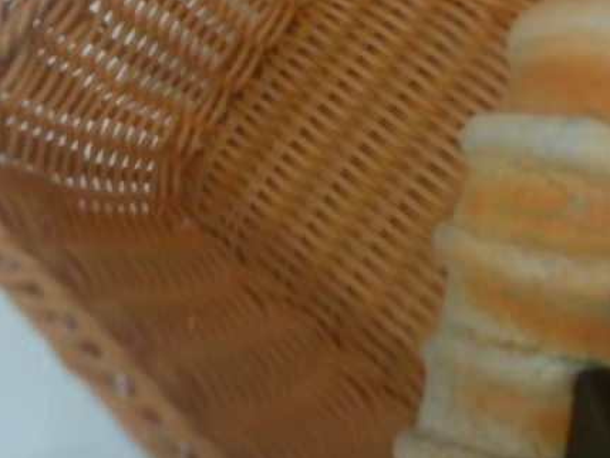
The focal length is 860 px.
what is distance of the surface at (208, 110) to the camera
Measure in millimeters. About 336 mm.
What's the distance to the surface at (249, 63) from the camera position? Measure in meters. About 0.334 m.
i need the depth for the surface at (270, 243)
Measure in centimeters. About 31.7 cm.
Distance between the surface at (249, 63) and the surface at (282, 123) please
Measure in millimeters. About 28 mm.
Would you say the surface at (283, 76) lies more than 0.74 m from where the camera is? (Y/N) N.
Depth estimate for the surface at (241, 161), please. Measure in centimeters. About 32.9 cm.
